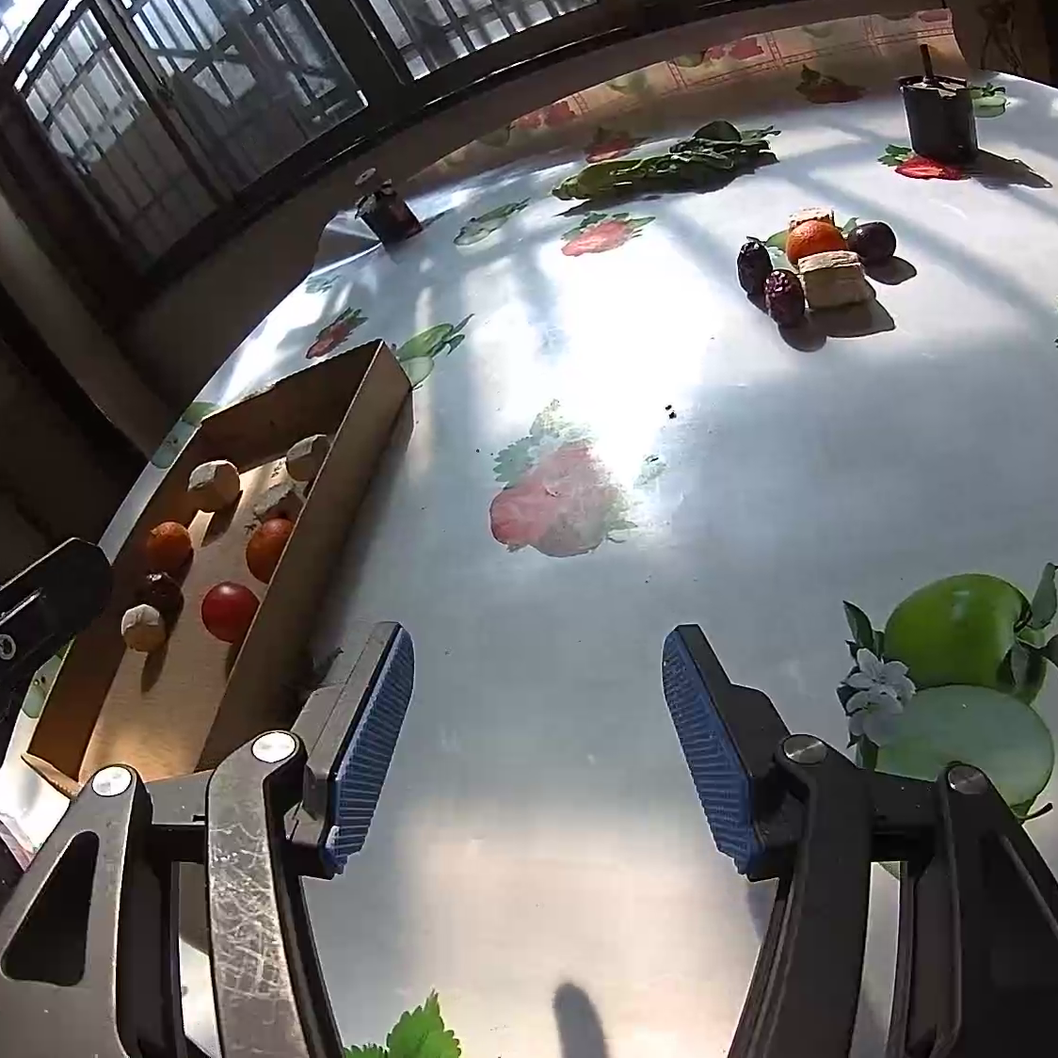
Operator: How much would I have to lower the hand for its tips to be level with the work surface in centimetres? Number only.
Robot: 5.2
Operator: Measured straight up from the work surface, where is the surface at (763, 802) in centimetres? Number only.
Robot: 7.4
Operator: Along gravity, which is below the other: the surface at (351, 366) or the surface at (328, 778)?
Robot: surface at (351, 366)
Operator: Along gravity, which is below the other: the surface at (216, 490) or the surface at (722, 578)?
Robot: surface at (722, 578)
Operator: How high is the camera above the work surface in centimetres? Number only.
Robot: 16.0
